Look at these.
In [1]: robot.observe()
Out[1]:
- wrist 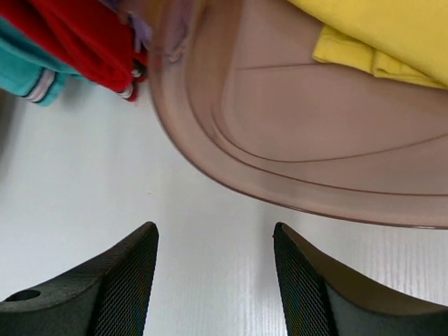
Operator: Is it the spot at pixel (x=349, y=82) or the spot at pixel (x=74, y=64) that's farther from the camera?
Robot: the spot at pixel (x=349, y=82)
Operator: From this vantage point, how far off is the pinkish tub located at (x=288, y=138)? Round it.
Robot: 12 inches
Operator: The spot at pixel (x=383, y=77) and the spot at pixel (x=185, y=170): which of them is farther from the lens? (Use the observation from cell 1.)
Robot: the spot at pixel (x=185, y=170)
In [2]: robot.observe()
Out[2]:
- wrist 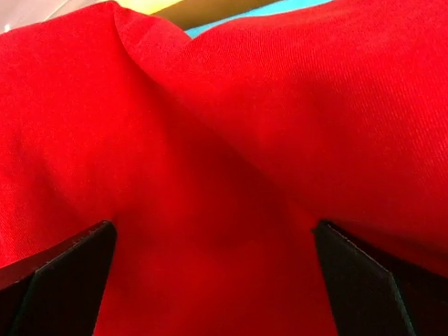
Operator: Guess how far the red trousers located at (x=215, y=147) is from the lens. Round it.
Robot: 6 inches
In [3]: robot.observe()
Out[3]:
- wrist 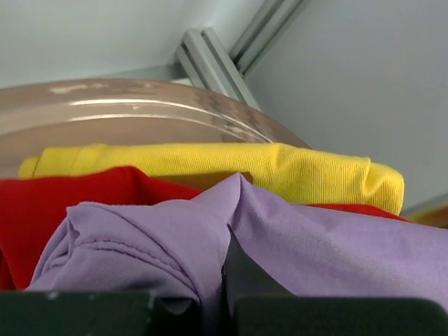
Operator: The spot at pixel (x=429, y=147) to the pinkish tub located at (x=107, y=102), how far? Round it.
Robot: 13 inches
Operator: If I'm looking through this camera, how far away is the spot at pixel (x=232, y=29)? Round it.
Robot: 18 inches
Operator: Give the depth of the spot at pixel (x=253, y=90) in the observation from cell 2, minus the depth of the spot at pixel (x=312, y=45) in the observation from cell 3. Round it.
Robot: -13 inches
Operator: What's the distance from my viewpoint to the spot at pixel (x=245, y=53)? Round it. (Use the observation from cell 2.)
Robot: 4 inches
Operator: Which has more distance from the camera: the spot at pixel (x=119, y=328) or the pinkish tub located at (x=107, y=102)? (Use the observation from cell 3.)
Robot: the pinkish tub located at (x=107, y=102)
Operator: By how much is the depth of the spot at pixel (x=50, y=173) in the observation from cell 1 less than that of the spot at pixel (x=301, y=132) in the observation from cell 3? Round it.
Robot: 5 inches
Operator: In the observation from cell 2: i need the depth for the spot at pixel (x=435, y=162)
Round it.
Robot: 3 inches
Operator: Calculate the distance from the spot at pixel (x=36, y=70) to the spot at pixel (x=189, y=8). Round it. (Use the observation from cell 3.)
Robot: 7 inches
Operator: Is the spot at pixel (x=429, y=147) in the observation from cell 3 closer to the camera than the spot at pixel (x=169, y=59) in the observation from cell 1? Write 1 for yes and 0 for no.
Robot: 0
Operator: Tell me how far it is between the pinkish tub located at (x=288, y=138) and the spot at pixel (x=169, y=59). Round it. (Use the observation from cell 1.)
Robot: 5 inches
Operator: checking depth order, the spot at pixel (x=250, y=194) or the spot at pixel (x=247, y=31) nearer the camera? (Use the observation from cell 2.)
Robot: the spot at pixel (x=247, y=31)
